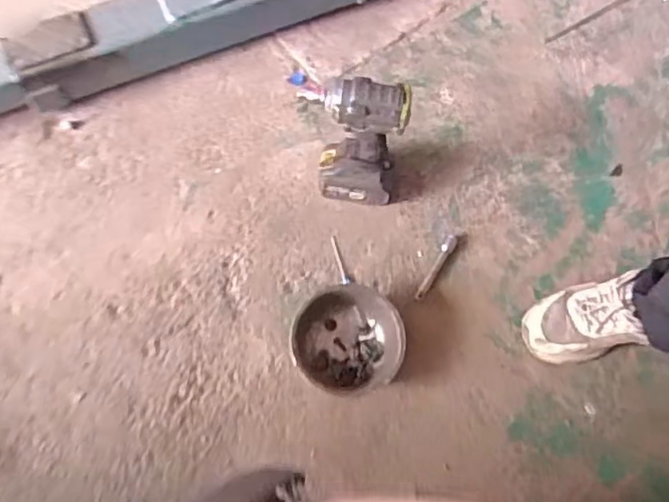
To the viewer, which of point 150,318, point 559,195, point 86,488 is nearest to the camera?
point 86,488

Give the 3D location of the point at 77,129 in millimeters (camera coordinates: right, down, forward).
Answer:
(-457, -215, 1111)

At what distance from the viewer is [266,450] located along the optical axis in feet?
3.012

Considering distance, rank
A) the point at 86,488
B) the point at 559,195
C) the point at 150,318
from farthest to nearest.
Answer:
the point at 559,195 > the point at 150,318 > the point at 86,488

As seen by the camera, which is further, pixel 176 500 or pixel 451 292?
pixel 451 292

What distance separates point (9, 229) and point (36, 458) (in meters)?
0.380

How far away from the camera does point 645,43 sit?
1.243m

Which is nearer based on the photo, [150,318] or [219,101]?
[150,318]

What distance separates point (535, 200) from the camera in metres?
1.103

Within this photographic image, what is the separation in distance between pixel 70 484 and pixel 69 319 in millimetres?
249

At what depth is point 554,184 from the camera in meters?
1.128

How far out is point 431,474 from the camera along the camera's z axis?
2.978 feet

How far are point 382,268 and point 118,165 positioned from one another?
0.490 m

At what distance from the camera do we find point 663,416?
96.3 centimetres

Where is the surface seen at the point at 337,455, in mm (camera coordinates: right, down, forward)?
(5, 297, 910)

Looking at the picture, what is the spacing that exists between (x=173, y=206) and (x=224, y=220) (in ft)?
0.301

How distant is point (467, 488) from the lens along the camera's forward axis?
2.970 ft

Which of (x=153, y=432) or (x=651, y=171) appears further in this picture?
(x=651, y=171)

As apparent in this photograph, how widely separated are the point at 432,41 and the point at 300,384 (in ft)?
2.348

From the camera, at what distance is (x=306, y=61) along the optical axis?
118.3 centimetres

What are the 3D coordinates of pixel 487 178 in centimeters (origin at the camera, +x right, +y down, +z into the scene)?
(27.3, -13.0, 112.0)

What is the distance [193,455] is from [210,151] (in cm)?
50.9

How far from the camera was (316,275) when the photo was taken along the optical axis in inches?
40.27
